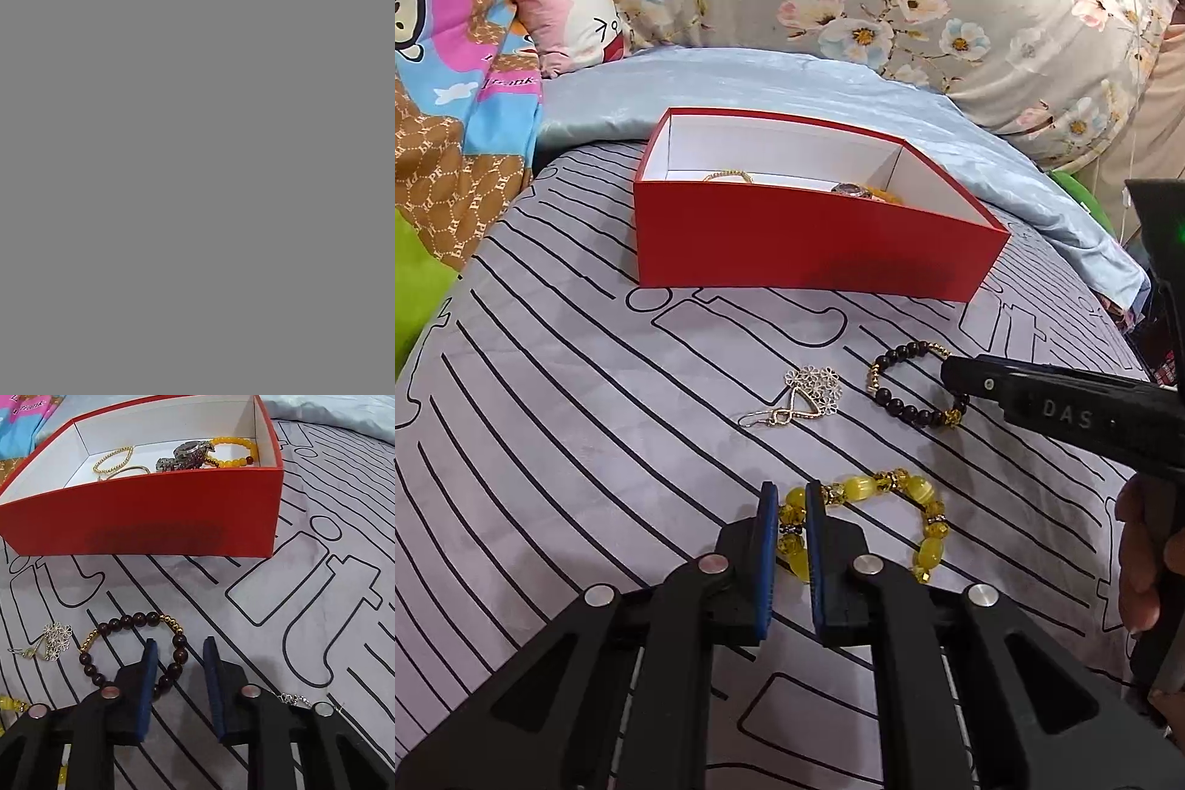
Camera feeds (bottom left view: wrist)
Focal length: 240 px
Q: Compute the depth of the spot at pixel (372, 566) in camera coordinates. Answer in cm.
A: 13.6 cm
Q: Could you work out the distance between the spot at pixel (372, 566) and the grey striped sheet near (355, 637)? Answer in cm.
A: 5.6 cm
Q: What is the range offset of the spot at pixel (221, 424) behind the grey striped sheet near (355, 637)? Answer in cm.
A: 10.5 cm
